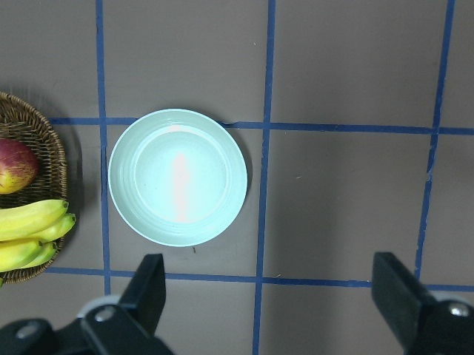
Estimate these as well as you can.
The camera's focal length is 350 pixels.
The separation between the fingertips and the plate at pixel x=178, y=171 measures 368 millimetres.
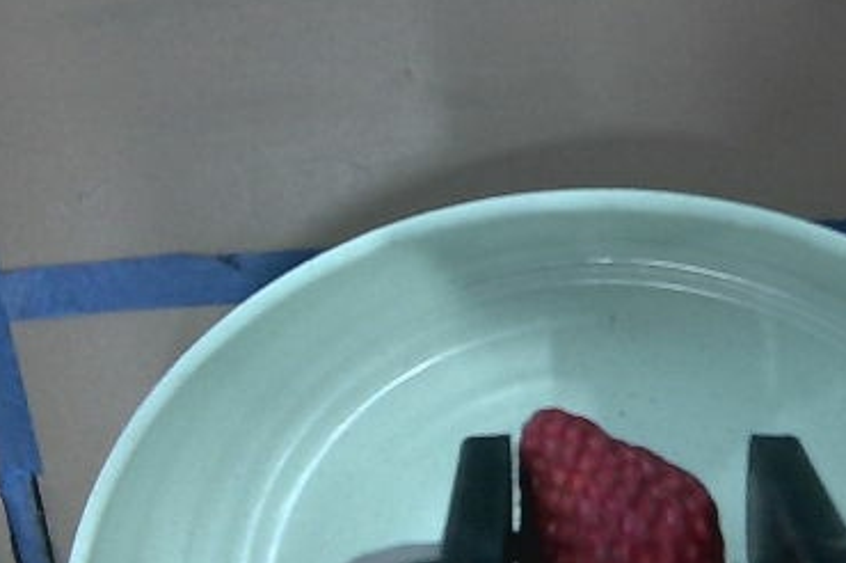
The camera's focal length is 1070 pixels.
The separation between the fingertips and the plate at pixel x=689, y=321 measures 37 millimetres.
